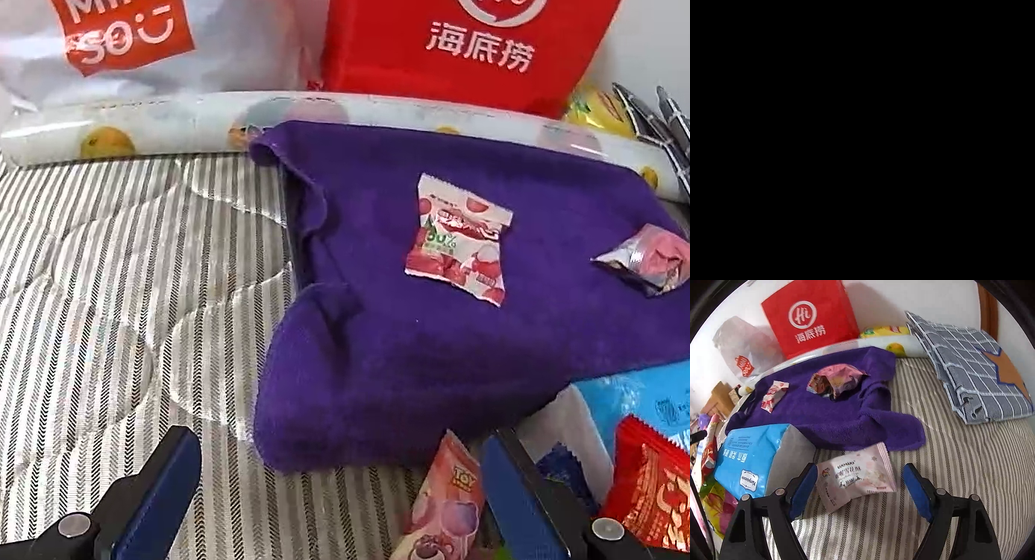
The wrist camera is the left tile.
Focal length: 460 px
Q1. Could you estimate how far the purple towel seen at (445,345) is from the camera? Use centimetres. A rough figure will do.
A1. 24cm.

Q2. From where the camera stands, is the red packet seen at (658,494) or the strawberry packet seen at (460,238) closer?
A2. The red packet.

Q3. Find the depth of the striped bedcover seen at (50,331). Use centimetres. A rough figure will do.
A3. 21cm.

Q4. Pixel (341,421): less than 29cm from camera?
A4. Yes.

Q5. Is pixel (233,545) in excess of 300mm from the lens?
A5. No.

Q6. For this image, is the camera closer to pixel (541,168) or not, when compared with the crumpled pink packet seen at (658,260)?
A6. No.

